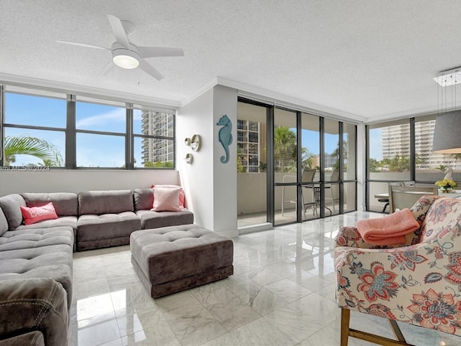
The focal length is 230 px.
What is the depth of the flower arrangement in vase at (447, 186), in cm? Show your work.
Opposite edges: (435, 183), (456, 185)
Physical span ≈ 28.8 cm
Span in the image = √((456 - 435)² + (185 - 183)²) = 21 px
Depth = focal length × physical span / span in the image = 230 × 28.8 / 21 = 315.4 cm
